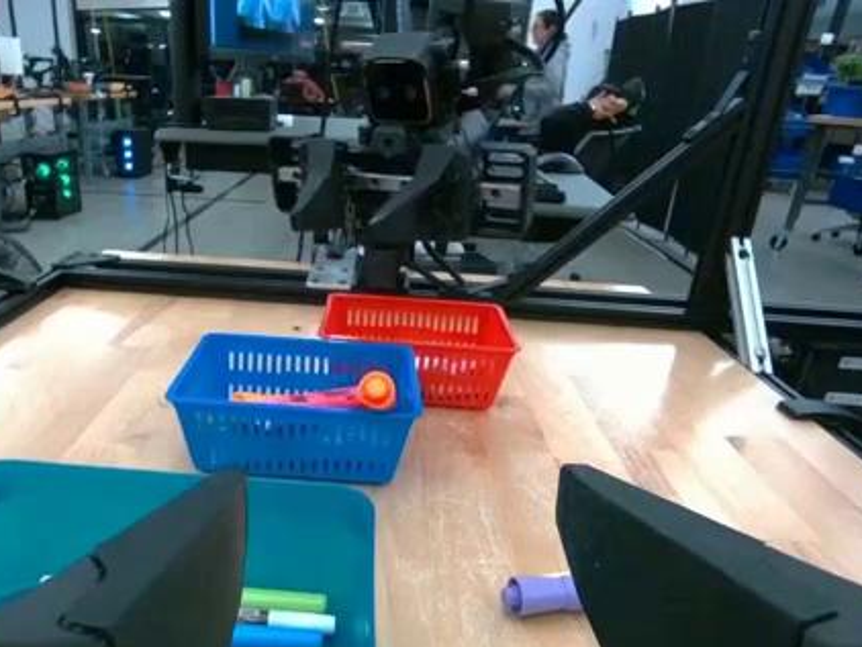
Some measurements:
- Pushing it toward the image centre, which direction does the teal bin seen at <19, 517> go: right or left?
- Right
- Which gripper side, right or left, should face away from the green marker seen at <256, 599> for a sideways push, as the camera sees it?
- Right
